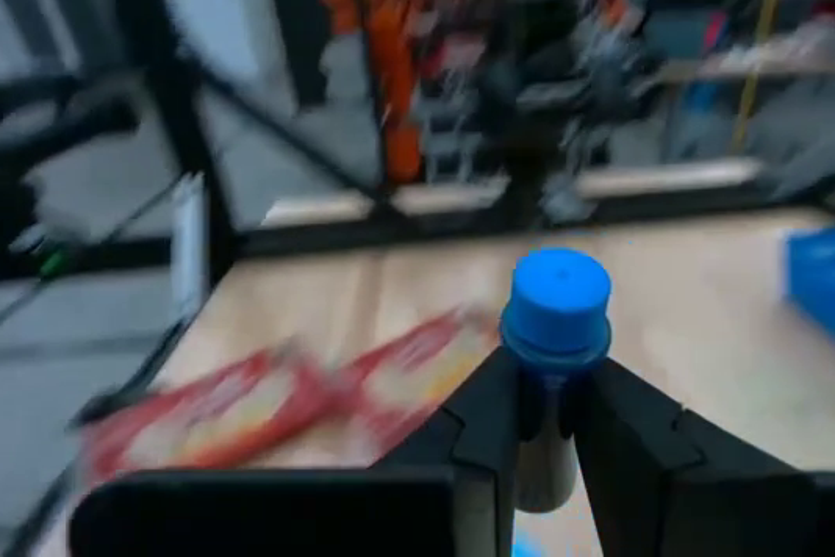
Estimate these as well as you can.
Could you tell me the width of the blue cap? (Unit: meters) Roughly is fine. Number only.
0.02
